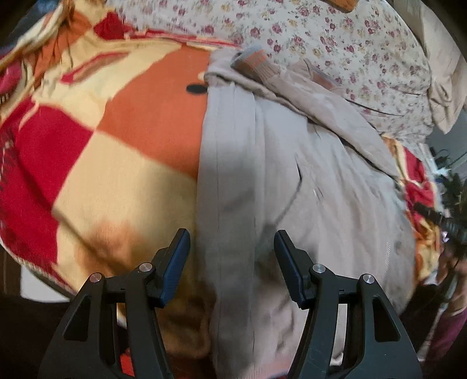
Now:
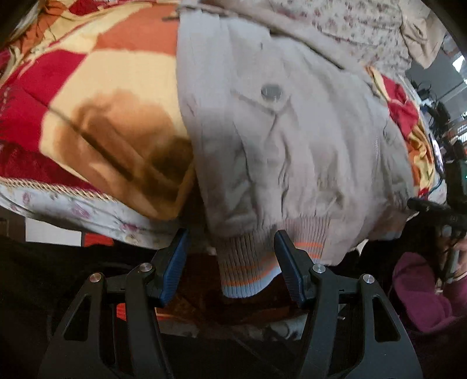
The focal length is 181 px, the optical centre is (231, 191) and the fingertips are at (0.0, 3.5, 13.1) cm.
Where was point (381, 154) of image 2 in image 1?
[388, 268]
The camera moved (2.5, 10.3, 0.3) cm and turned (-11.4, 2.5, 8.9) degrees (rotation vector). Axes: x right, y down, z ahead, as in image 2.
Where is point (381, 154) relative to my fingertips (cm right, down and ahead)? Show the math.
Match in image 1: (388, 268)
Lens distortion: too large to triangulate
Depth ~ 16.4 cm
Right of the camera ~ 18.7 cm
Down from the camera ~ -4.6 cm
Offset = (right, down, depth) - fingertips = (18.7, -4.6, 16.4) - (0.0, 3.5, 13.1) = (18.7, -8.1, 3.3) cm
Is that point where the fingertips would close? no
